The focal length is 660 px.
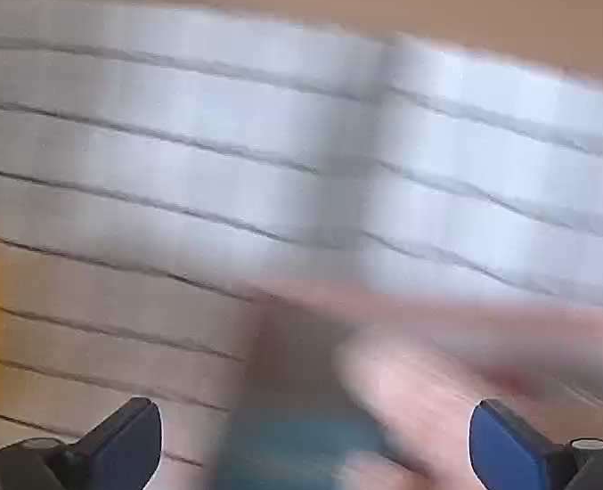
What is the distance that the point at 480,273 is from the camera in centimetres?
34.2

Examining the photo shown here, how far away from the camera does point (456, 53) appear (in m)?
0.316

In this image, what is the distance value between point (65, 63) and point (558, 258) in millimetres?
288

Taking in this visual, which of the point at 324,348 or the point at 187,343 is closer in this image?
the point at 324,348

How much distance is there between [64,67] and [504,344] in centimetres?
27.7

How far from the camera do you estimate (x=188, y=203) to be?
0.350m

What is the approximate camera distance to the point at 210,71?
1.090ft

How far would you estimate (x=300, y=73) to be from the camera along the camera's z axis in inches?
12.68

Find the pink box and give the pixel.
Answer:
(482,366)

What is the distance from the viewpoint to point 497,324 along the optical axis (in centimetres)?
29.7

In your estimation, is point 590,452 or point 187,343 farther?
point 187,343

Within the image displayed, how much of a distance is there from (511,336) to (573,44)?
14.7 cm

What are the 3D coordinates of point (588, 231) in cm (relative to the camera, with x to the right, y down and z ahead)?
(14.3, -0.7, 30.8)

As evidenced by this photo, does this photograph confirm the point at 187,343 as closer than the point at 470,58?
No

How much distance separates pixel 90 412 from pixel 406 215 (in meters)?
0.192

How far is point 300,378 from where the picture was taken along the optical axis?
0.870 ft

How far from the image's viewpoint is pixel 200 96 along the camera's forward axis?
13.25 inches

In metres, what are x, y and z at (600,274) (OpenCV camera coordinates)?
(0.153, 0.015, 0.313)
